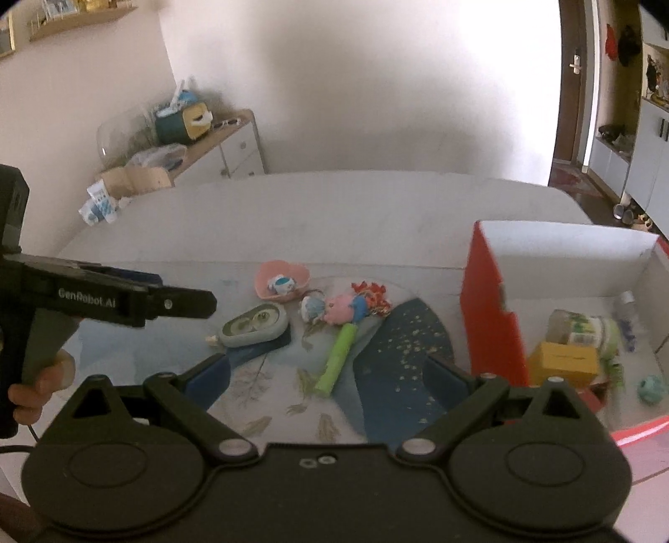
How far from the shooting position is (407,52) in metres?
0.862

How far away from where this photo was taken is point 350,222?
0.482 metres

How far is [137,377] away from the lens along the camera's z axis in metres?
0.320

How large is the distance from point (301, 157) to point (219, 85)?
49.6 centimetres

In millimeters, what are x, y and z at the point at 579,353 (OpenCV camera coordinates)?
(235, 63, 216)

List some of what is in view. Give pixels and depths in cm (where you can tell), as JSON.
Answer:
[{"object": "yellow block", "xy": [563, 361], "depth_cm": 21.6}, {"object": "jar", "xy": [586, 328], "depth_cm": 22.3}, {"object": "small white-blue toy", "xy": [282, 285], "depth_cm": 36.1}, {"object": "small ball", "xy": [651, 389]}, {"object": "red box", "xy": [494, 318], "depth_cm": 21.9}, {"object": "grey oval case", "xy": [255, 325], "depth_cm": 34.1}]

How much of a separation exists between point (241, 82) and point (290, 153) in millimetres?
387

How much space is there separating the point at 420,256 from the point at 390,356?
0.161m

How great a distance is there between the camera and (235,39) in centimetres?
90.5

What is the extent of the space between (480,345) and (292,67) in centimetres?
118.4

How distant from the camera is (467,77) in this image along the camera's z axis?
871 mm

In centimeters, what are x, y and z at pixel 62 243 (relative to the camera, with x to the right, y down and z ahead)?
(-78.5, -12.9, 66.7)

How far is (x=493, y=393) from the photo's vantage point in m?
0.077

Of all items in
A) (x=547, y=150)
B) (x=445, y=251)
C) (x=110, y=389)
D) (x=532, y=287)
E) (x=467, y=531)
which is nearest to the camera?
(x=467, y=531)

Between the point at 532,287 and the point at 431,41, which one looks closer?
the point at 532,287

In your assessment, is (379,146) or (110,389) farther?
(379,146)

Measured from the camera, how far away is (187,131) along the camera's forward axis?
90.3 centimetres

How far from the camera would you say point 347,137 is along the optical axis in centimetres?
116.1
